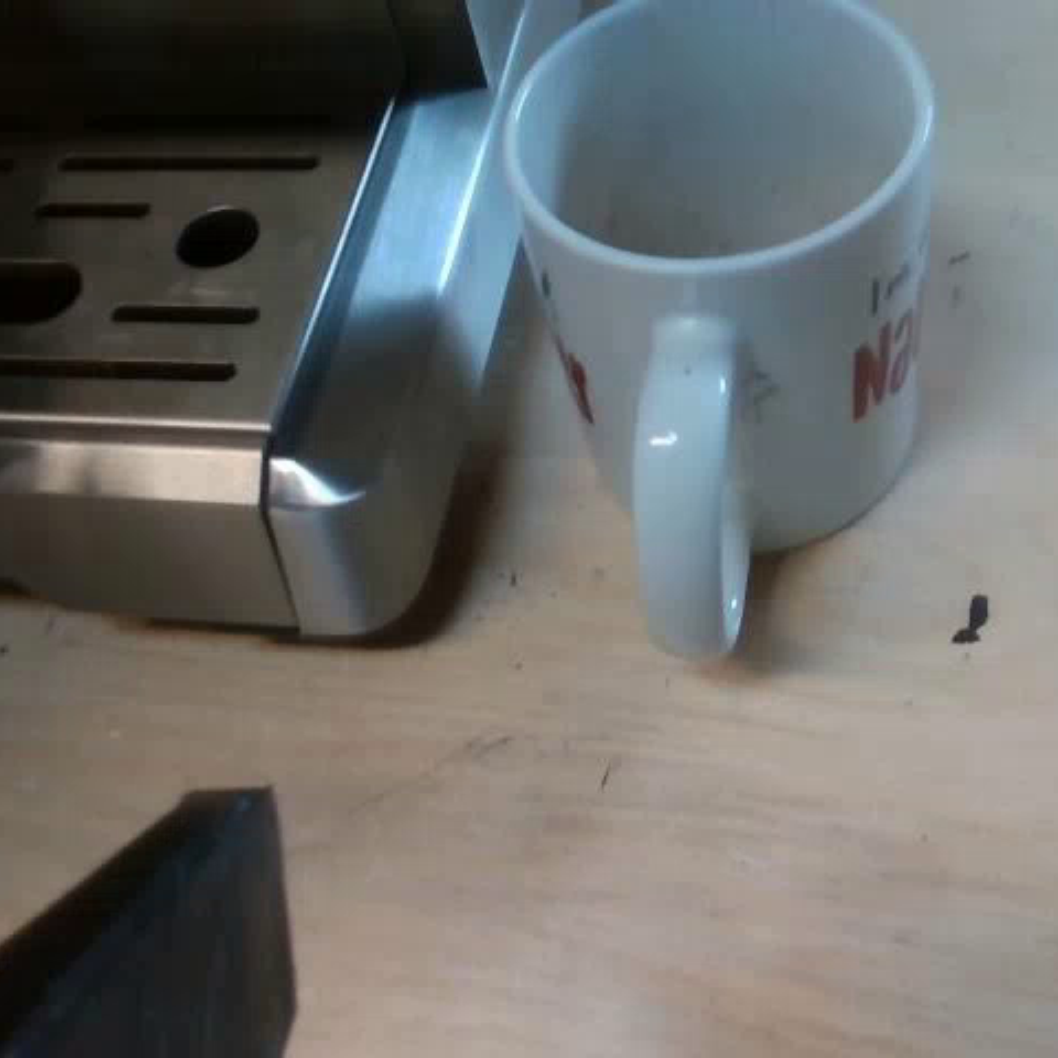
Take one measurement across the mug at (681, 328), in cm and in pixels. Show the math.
Real size ≈ 7.7 cm
Opposite edges: (549, 328), (920, 328)
Size in pixels = 920 - 549 = 371 px
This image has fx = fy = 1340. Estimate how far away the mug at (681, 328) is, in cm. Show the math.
Distance = focal length · real size / size in pixels = 1340 · 7.7 / 371 = 27.8 cm
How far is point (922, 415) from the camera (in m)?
0.33
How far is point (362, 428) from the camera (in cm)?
27.9
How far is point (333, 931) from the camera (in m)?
0.28
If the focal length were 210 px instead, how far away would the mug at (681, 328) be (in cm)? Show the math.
Distance = focal length · real size / size in pixels = 210 · 7.7 / 371 = 4.4 cm
